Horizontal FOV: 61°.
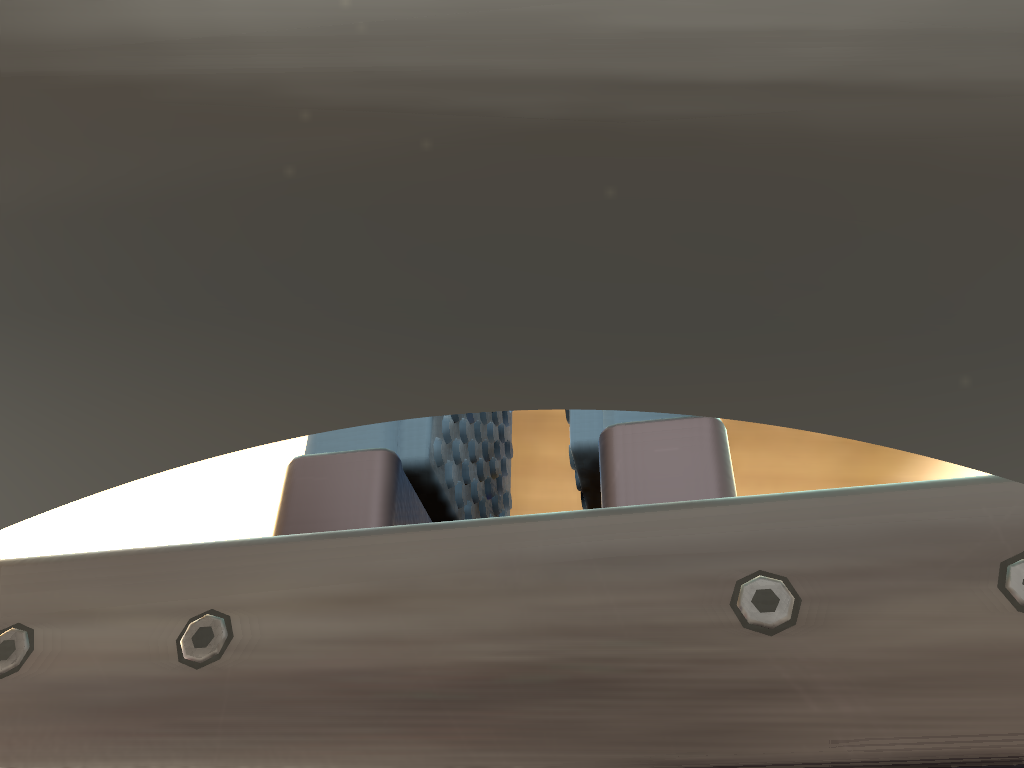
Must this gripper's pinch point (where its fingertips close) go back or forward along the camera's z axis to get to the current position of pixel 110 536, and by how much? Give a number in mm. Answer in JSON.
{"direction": "forward", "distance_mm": 142}

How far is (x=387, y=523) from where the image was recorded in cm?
7.9

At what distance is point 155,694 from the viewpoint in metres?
0.07

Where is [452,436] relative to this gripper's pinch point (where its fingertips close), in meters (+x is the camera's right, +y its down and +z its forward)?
(-0.010, 0.028, -0.038)

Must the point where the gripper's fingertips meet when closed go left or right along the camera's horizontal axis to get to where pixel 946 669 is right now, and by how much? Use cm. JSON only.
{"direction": "right", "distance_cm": 2.5}

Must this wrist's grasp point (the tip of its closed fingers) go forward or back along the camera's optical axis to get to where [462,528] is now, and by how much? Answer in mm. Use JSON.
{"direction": "back", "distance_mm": 59}

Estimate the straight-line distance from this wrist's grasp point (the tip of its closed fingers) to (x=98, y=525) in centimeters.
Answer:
20.5

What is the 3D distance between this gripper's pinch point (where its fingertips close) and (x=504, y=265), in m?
0.11

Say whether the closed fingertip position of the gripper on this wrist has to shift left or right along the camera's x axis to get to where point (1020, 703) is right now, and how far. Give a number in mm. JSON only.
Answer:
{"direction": "right", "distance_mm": 28}

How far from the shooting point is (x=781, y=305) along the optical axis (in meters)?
0.02

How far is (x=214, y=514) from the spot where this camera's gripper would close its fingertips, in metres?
0.18

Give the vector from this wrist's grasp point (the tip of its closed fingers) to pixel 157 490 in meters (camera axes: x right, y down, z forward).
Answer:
(-0.111, 0.055, 0.135)

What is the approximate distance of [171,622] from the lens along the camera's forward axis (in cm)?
7.0

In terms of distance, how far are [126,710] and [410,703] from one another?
2.3cm

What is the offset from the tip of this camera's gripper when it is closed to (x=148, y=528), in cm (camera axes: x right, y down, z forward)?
(-11.6, 6.7, 13.9)

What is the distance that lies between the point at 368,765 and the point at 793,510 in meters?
0.04

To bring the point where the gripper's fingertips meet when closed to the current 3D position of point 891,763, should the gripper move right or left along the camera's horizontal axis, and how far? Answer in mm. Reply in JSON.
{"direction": "right", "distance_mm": 21}

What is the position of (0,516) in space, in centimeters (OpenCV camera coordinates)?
(-1.0, 0.3, 1.7)
